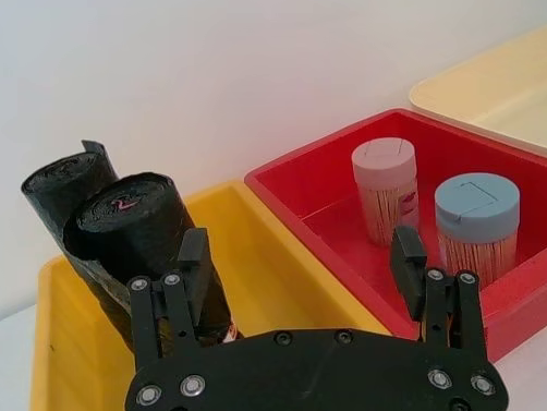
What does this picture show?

A black gripper is in front of a yellow bin holding two rolls of black plastic bags and a red bin holding two containers of toothpicks, with a cream-coloured bin partly visible behind.

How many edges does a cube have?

A cube has twelve edges.

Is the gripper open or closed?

The gripper is open.

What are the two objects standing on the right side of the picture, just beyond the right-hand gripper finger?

Toothpick containers with lids

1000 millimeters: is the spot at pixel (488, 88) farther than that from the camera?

no

